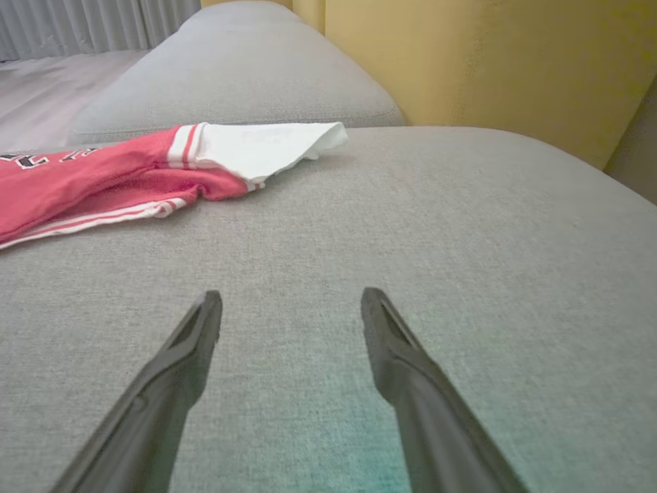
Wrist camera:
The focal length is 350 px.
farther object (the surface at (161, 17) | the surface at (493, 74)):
the surface at (161, 17)
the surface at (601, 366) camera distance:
0.158 m
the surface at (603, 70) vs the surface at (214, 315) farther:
the surface at (603, 70)
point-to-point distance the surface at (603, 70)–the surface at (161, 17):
3.505 m
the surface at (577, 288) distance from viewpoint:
0.195 m
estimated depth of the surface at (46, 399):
0.120 m
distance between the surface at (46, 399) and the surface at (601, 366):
0.233 m
